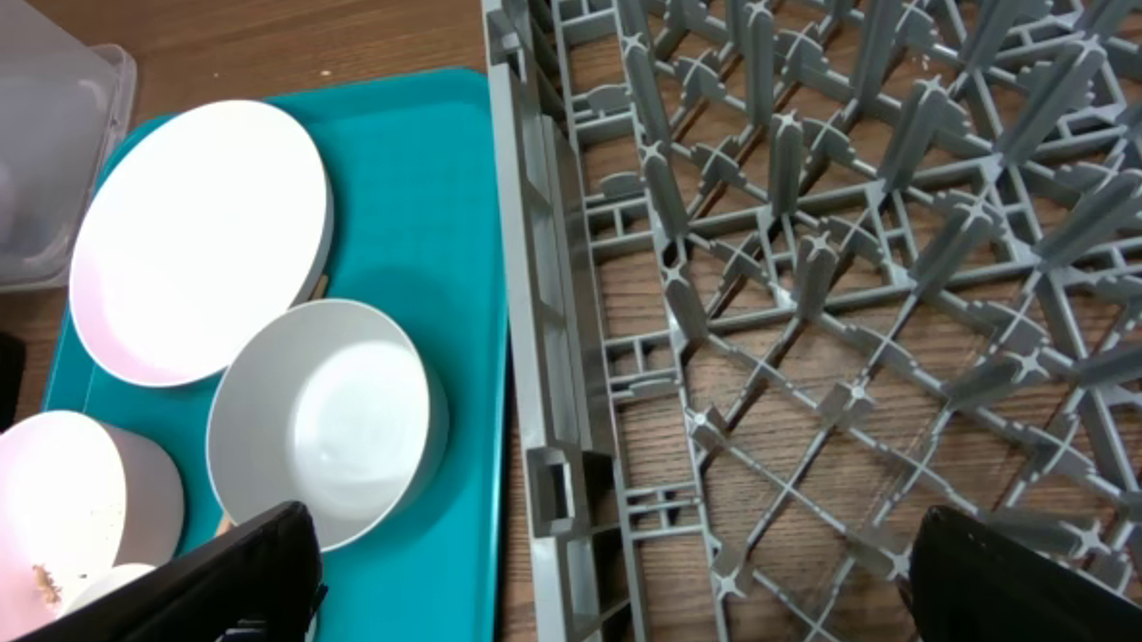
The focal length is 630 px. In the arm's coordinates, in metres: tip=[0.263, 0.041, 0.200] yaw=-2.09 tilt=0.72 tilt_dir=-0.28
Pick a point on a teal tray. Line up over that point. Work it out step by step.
Teal tray: pixel (400, 130)
Going straight down, the gripper lands at: (704, 501)
Error right in the image ≈ -0.184 m
Error up in the image ≈ 0.222 m
Image right, in the arm's axes = (cos(yaw), sin(yaw)) = (cos(-2.09), sin(-2.09)) = (-0.496, -0.868)
Image up, in the arm's axes = (-sin(yaw), cos(yaw)) = (0.868, -0.496)
Move = error right × image right + error up × image up = -0.184 × (-0.496, -0.868) + 0.222 × (0.868, -0.496) = (0.284, 0.050) m
New position = tip + move = (0.263, 0.041) + (0.284, 0.050) = (0.547, 0.091) m
Length of the move = √(0.284² + 0.050²) = 0.288 m
Lined up to begin with (within 0.02 m)? 0.288 ≥ 0.02, so no
